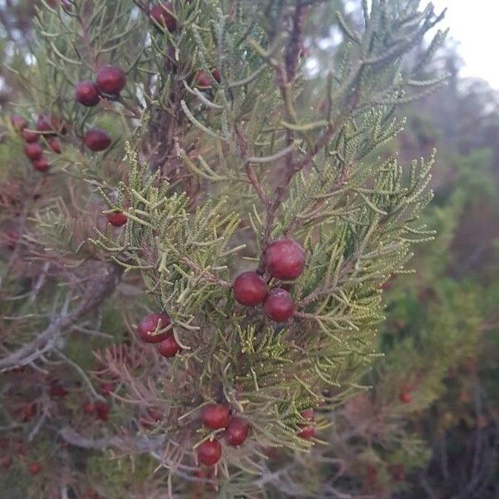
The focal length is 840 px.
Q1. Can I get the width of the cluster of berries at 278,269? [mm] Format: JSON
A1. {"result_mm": 20}

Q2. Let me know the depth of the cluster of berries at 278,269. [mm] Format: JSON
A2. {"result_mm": 219}

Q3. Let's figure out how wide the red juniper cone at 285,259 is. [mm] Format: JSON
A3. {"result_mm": 11}

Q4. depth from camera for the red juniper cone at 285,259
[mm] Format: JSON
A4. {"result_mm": 219}

